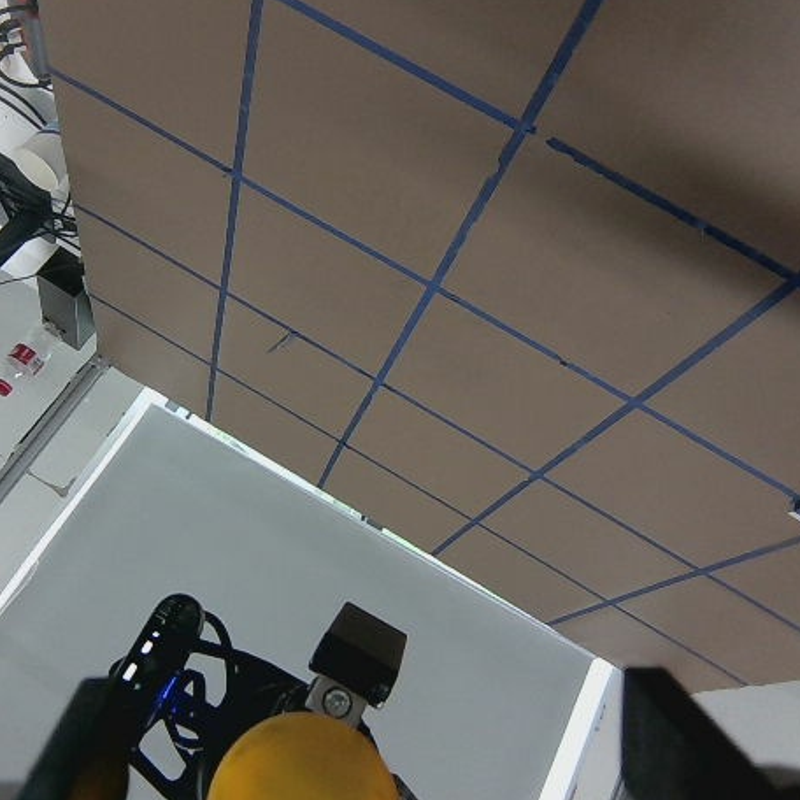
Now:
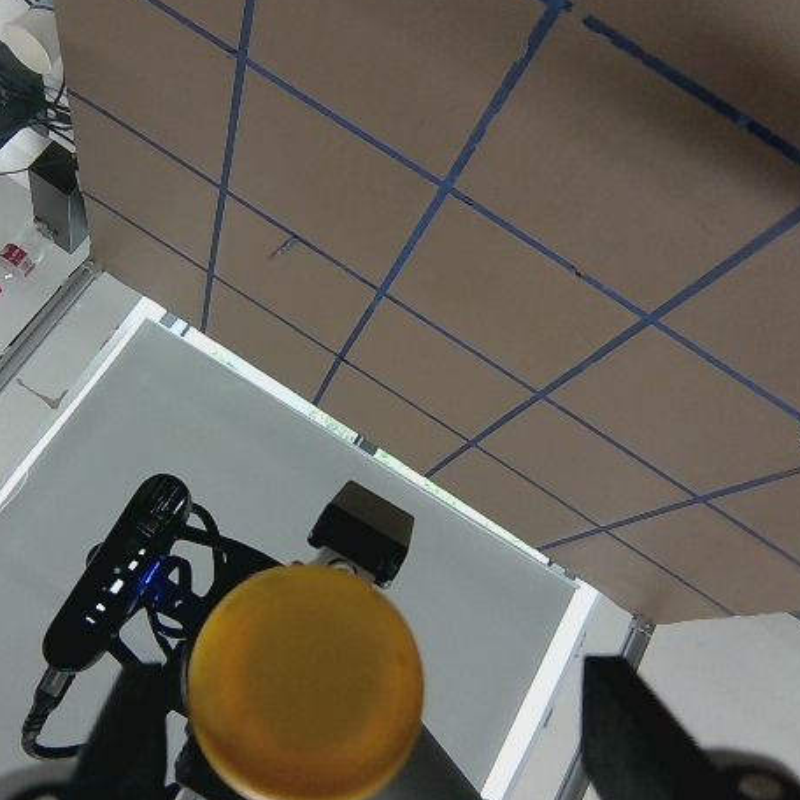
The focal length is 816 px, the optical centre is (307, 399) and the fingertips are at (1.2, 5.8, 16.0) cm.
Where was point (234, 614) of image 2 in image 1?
[242, 765]
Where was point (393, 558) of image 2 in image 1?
[386, 681]
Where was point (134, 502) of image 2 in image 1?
[151, 621]
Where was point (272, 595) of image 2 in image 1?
[273, 746]
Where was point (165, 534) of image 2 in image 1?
[180, 649]
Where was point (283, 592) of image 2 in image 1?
[283, 739]
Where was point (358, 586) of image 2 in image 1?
[345, 730]
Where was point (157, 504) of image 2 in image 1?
[172, 621]
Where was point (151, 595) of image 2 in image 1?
[169, 708]
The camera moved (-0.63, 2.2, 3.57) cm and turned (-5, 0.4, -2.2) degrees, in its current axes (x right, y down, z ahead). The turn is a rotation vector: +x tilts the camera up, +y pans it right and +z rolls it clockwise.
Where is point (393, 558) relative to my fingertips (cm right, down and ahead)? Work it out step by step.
Match in image 1: (386, 681)
Lens distortion: small
With the camera's turn undone = (386, 681) rotated by (5, -0.4, 2.2) degrees = (369, 606)
Shift in y = 606 - 558 = 48 px
Pixels from centre = 606 - 399 = 207 px
Depth = (focal length × move down - pixels from centre × move ahead) / shift = (816 × 2.2 - 207 × 3.57) / 48 = (1795.2 - 738.99) / 48 = 1056.21 / 48 = 22.0 cm
Right of the camera = (x - centre x) × depth / focal length = (393 - 307) × 22.0 / 816 = 2.3 cm
Down from the camera = (y - centre y) × depth / focal length = (558 - 399) × 22.0 / 816 = 4.3 cm
From the fingertips = (right, down, depth) - fingertips = (2.3, 4.3, 22.0) - (1.2, 5.8, 16.0) = (1.1, -1.5, 6.0) cm
Would the fingertips close on that exact spot? no
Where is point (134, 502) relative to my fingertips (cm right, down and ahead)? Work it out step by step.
Match in image 1: (151, 621)
Lens distortion: small
With the camera's turn undone = (151, 621) rotated by (5, -0.4, 2.2) degrees = (141, 540)
Shift in y = 540 - 502 = 38 px
Pixels from centre = 540 - 399 = 141 px
Depth = (focal length × move down - pixels from centre × move ahead) / shift = (816 × 2.2 - 141 × 3.57) / 38 = (1795.2 - 503.37) / 38 = 1291.83 / 38 = 34.0 cm
Right of the camera = (x - centre x) × depth / focal length = (134 - 307) × 34.0 / 816 = -7.2 cm
Down from the camera = (y - centre y) × depth / focal length = (502 - 399) × 34.0 / 816 = 4.3 cm
From the fingertips = (right, down, depth) - fingertips = (-7.2, 4.3, 34.0) - (1.2, 5.8, 16.0) = (-8.4, -1.5, 18.0) cm
Would the fingertips close on that exact spot? no
